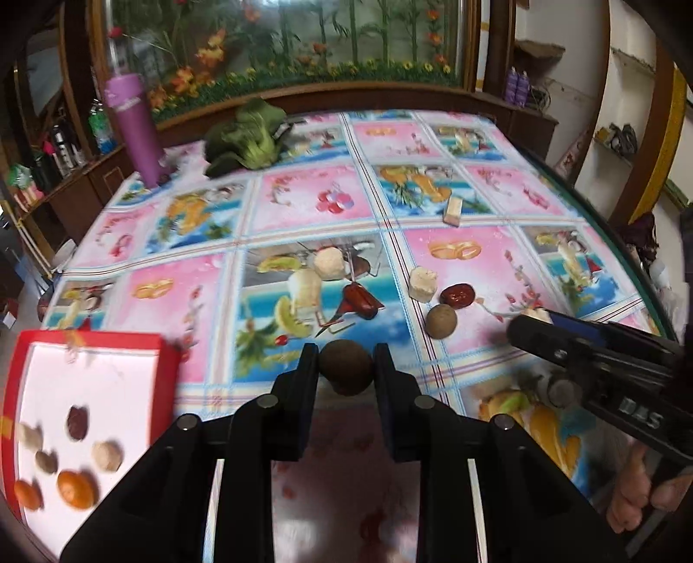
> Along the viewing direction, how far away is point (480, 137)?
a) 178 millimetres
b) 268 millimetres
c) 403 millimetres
c)
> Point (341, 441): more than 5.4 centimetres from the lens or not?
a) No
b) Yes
b)
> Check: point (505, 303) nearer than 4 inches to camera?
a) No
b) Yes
a)
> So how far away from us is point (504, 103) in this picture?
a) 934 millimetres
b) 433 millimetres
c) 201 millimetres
a)
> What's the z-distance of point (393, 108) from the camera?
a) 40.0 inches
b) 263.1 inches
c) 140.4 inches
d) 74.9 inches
a)
